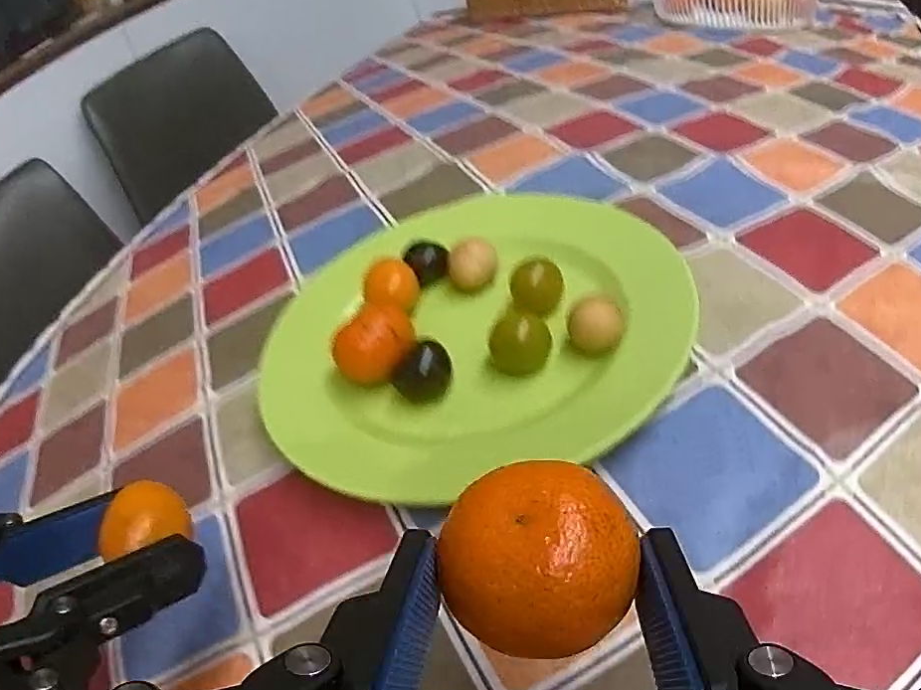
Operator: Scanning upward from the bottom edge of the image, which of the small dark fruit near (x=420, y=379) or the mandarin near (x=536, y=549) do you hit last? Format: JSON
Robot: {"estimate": "the small dark fruit"}
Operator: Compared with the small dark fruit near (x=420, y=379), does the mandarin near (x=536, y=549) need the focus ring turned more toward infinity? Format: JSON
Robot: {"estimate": "no"}
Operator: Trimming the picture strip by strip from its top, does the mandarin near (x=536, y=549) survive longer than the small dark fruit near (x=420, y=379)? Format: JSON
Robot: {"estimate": "yes"}
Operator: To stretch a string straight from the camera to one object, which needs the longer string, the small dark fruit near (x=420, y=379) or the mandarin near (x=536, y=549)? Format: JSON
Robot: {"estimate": "the small dark fruit"}
